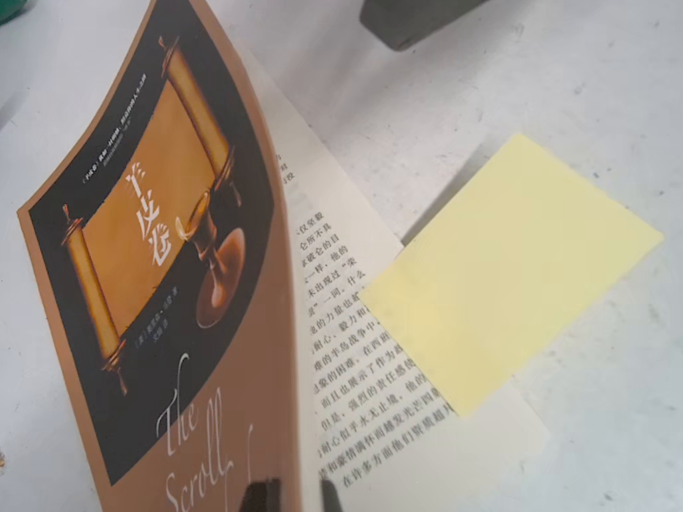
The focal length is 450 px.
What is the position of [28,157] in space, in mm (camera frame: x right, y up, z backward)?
(-190, 56, -235)

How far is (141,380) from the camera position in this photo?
0.592 feet

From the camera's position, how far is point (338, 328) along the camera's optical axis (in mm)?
176

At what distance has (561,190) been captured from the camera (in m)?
0.177

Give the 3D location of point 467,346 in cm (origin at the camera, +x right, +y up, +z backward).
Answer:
(4.0, -2.8, -16.6)

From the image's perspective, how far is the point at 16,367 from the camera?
0.199 meters

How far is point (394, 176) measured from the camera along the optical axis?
0.188 metres

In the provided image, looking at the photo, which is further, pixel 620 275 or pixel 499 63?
pixel 499 63

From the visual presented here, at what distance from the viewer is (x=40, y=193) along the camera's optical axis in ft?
0.741

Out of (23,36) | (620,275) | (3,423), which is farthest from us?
(23,36)

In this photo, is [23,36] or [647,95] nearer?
[647,95]

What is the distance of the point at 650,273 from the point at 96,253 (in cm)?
22.0

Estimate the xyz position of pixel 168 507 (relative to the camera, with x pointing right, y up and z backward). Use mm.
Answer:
(-67, -90, -165)

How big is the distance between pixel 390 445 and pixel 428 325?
0.041 m

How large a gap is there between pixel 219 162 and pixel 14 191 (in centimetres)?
15.3

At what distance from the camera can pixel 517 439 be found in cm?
15.8

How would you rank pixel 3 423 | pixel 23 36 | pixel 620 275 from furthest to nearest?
pixel 23 36, pixel 3 423, pixel 620 275

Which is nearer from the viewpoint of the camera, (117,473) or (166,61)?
(117,473)

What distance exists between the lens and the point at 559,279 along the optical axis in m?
0.169

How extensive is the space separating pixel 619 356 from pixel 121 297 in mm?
188

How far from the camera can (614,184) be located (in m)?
0.175

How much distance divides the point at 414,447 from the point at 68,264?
0.584 feet

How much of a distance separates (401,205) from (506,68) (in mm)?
68
